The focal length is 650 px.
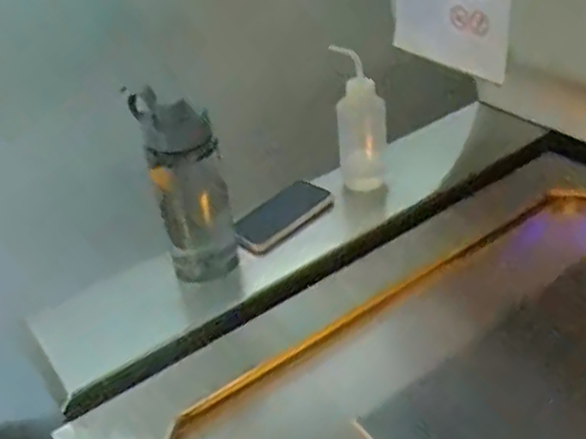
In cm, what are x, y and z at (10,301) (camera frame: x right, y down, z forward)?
(-50.9, 14.8, 119.2)

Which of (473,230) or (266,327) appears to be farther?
(473,230)

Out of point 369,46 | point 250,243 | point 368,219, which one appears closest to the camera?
point 250,243

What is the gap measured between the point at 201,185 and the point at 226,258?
0.109m

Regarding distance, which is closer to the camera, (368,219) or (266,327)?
(266,327)

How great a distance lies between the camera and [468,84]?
1.198 metres

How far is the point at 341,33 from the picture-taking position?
3.496 ft

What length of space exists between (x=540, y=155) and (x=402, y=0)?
0.342 meters

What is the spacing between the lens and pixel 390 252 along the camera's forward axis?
3.039 ft

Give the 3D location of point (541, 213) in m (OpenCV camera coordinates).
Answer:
(0.389, -0.009, 1.015)

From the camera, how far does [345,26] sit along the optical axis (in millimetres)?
1059

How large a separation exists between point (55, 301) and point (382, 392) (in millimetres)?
720

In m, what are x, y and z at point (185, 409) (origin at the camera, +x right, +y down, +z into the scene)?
(-0.122, 0.216, 0.747)

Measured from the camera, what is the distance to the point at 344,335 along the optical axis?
83.2 cm

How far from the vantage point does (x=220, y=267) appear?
91.1cm

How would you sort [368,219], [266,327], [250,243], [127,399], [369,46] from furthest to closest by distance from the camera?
[369,46] → [368,219] → [250,243] → [266,327] → [127,399]

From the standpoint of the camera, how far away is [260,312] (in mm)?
845

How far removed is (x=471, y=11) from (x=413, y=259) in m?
0.347

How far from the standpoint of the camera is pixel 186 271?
925 mm

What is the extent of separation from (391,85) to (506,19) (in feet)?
1.111

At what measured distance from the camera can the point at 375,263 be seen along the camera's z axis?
910 mm

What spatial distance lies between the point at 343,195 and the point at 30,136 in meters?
0.478

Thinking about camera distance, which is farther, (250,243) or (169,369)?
(250,243)
